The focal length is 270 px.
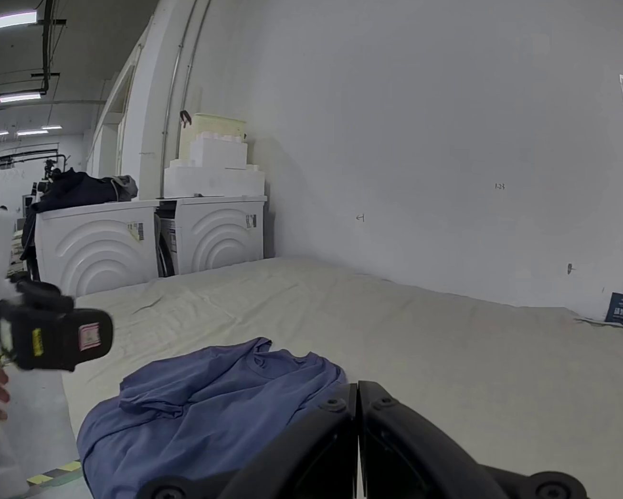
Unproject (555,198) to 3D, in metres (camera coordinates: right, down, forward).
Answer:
(0.908, -0.219, 0.731)

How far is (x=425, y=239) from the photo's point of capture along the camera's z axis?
111.6 centimetres

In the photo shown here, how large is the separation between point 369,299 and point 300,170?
3.093 feet

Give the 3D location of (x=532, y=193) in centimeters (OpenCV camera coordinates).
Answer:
(83.4, -23.8, 79.4)

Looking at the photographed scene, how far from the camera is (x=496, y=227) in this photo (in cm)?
90.6

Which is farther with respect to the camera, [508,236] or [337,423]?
[508,236]

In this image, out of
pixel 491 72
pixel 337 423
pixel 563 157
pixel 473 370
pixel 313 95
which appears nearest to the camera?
pixel 337 423

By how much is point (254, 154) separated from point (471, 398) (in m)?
1.852

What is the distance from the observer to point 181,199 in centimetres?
118.9

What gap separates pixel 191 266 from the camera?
127.3 centimetres

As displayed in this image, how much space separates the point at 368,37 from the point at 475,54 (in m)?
0.583

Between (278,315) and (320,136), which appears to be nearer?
(278,315)

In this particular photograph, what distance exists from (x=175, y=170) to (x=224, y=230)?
0.403 m

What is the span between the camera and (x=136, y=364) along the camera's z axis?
49.2 centimetres

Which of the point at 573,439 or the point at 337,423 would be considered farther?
the point at 573,439

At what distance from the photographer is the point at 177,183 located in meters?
1.212

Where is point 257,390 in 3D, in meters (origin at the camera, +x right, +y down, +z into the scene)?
(-0.102, 0.241, 0.428)

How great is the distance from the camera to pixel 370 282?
109.9 cm

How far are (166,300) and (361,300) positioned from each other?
2.184ft

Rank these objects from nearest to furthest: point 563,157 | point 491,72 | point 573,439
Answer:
point 573,439 → point 563,157 → point 491,72

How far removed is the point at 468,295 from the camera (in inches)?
39.53

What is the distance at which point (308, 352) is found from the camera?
1.871 feet

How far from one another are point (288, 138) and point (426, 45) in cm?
95.0
